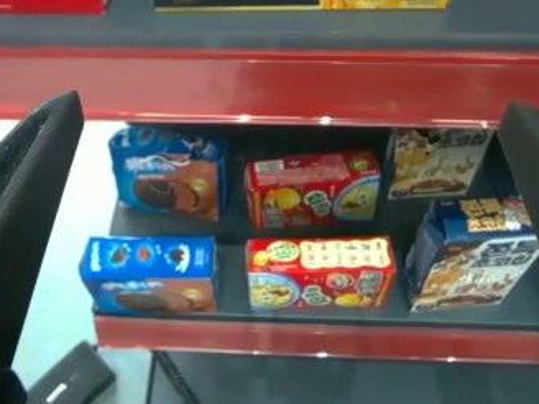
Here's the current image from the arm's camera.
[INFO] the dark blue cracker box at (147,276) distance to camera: 50 cm
